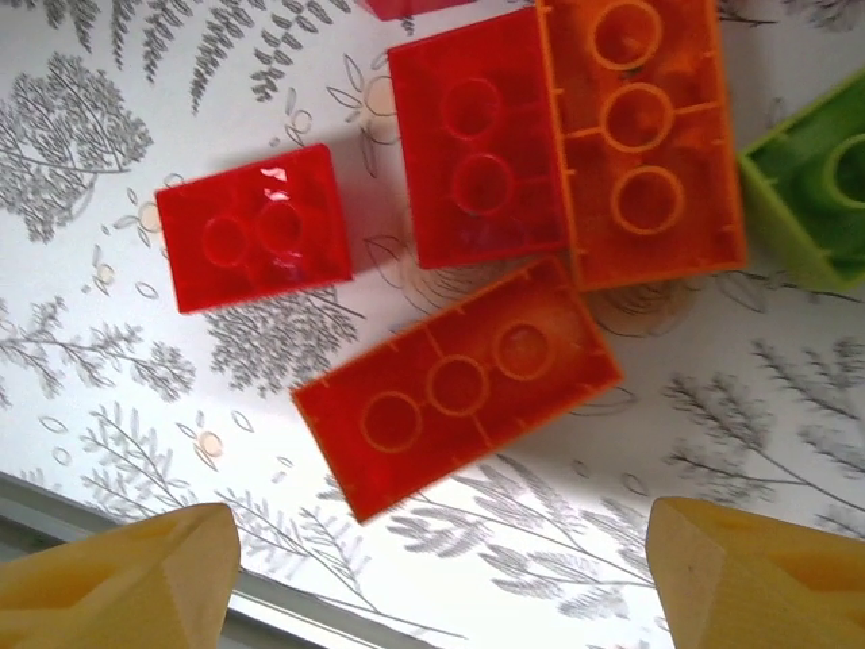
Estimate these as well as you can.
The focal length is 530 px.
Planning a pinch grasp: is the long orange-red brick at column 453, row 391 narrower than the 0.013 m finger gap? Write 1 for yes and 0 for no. 0
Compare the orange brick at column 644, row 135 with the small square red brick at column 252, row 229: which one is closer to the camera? The orange brick
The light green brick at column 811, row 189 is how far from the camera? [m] 0.10 m
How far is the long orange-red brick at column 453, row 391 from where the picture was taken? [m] 0.11 m
